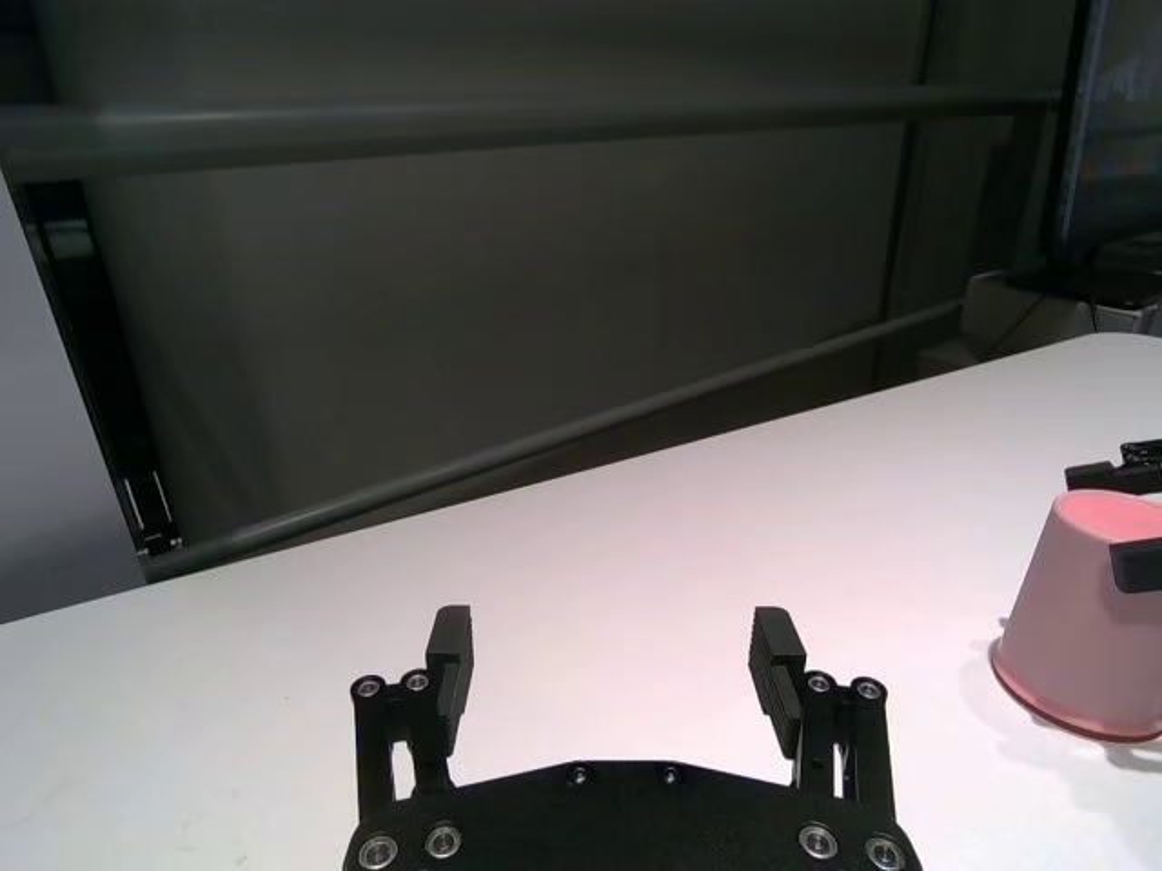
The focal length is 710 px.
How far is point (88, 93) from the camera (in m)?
0.636
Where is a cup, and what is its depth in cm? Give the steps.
Pixel: (1088, 619)
Edges: (1076, 490), (1076, 730)
Apparent size = 730 - 490 = 240 px
Actual size ≈ 10.0 cm
Depth = focal length * actual size / apparent size = 710 * 10.0 / 240 = 29.6 cm
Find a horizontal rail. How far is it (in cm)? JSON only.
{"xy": [547, 127], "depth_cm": 67.8}
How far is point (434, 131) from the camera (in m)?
0.619
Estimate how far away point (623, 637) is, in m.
0.352
